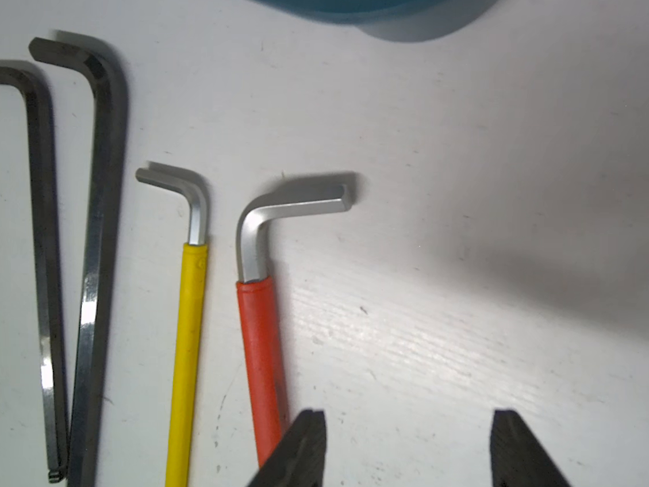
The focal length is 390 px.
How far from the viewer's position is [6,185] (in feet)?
0.762

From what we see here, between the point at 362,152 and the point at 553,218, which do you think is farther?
the point at 362,152

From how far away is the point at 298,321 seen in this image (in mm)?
176

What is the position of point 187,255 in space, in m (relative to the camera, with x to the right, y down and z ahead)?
(-0.057, 0.004, 0.184)

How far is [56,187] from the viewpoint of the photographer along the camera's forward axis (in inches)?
8.60

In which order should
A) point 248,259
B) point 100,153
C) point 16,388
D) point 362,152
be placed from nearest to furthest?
point 362,152
point 248,259
point 100,153
point 16,388

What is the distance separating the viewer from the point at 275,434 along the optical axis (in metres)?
0.179

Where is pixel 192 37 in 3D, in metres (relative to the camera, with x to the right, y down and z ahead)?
(-0.054, -0.082, 0.171)

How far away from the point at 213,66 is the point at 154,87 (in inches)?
1.25

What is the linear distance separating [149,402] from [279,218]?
11.9cm

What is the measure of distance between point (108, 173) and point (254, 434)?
5.03 inches

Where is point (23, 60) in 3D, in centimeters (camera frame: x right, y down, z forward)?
(-14.2, -8.4, 21.1)

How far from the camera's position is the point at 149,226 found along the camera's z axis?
200 mm

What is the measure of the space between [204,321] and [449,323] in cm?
11.4

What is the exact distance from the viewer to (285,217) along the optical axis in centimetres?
16.5

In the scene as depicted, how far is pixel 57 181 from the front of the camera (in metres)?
0.217

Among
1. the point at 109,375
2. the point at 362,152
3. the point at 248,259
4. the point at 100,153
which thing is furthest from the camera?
the point at 109,375

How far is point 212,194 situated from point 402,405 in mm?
118

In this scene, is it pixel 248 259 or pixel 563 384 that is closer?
pixel 563 384

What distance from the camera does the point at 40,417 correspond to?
0.256m

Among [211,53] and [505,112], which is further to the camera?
[211,53]

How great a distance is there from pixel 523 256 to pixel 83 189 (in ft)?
0.677

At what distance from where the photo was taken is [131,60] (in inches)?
7.31
